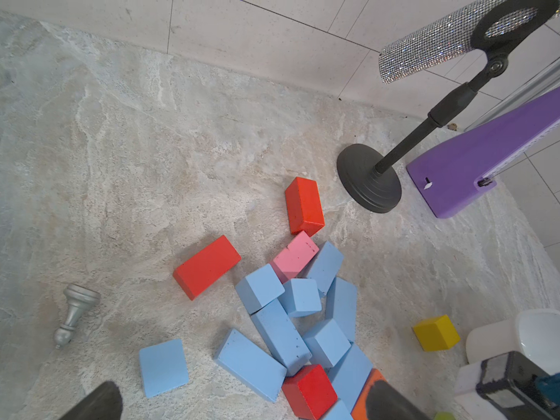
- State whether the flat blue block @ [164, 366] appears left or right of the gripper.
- For the flat blue block @ [164, 366], it's left.
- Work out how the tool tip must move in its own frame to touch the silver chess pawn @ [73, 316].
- Go 12.2cm to the left, 3.9cm down and 8.0cm forward.
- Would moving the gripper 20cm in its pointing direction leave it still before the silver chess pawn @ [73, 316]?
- No
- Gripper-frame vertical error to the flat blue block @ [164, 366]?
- The TCP, moving up or down in the gripper frame to center on the flat blue block @ [164, 366], needs to go 6.2cm down.
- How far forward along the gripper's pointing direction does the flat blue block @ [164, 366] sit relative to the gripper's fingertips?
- The flat blue block @ [164, 366]: 5.9cm.
